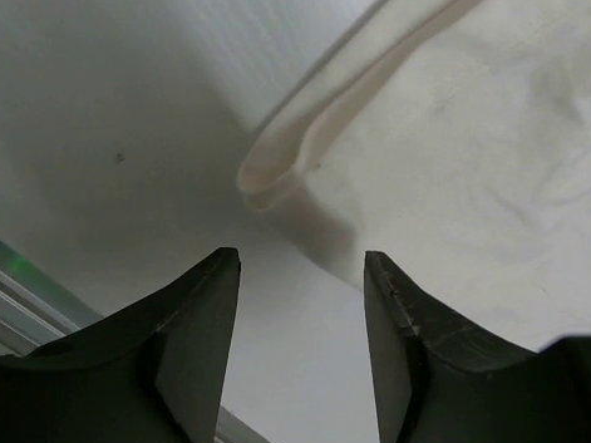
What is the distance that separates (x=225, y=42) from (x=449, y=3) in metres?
0.06

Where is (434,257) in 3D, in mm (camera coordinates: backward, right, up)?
(-186, 53, -14)

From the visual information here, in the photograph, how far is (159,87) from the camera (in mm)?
131

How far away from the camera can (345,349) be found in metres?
0.21

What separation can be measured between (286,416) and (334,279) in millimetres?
87

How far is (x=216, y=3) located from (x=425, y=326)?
0.297 feet

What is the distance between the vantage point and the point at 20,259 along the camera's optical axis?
15.7cm

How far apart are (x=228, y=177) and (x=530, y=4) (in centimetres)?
9.9

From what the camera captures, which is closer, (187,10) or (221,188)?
(187,10)

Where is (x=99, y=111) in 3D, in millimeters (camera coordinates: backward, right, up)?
(-132, -52, 29)

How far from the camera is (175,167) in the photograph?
14.6cm

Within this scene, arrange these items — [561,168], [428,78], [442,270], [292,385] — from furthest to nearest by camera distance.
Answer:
[292,385] > [442,270] > [561,168] > [428,78]

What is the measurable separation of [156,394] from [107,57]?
8.5cm

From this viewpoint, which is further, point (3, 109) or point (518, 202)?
point (518, 202)

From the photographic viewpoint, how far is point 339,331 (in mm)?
203

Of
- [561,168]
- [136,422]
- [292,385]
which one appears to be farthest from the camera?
[292,385]

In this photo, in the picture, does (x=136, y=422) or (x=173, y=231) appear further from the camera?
(x=173, y=231)

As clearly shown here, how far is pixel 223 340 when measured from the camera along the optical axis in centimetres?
13.5

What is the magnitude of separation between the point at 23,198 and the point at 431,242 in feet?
0.44

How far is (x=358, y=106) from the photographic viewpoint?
0.469 feet

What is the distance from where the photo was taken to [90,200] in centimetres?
14.8

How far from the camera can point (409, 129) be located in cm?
15.0

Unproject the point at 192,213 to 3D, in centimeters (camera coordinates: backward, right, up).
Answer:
(-15.6, -3.2, 0.2)
